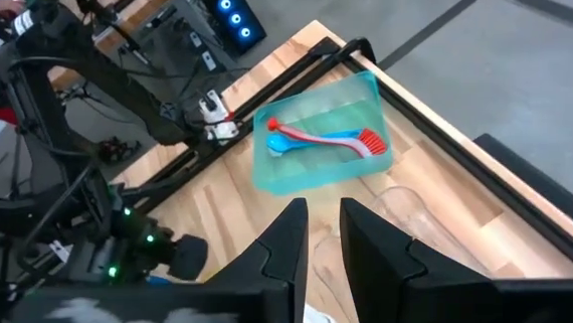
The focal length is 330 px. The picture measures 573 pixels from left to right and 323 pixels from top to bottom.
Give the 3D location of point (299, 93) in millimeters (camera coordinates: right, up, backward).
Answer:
(29, 153, -733)

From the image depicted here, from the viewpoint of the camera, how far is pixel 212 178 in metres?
0.737

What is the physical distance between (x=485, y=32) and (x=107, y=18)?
5.797ft

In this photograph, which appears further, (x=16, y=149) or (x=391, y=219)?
(x=16, y=149)

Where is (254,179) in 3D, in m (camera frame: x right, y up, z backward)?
(-0.057, -0.033, -0.603)

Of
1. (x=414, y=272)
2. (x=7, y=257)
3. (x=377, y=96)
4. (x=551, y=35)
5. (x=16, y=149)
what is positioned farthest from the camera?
(x=16, y=149)

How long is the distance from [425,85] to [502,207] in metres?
1.277

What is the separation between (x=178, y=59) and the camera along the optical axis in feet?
7.446

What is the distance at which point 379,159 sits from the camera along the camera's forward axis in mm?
537

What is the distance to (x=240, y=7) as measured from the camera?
6.930ft

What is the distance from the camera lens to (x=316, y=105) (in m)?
0.678

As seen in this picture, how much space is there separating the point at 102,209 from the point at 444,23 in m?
1.871

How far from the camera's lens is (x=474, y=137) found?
1370 mm

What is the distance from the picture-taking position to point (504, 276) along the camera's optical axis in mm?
422

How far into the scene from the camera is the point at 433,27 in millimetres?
1735

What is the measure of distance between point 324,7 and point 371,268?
2430 millimetres

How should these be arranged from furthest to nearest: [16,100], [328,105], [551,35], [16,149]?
[16,149] → [551,35] → [328,105] → [16,100]

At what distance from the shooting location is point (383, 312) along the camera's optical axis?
7.1 centimetres

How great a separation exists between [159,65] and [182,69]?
0.276 meters

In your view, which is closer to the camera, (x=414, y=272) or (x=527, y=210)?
(x=414, y=272)

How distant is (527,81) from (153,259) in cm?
161.1

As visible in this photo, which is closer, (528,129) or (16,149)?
(528,129)

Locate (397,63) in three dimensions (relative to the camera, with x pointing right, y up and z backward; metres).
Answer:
(0.596, 0.523, -1.728)
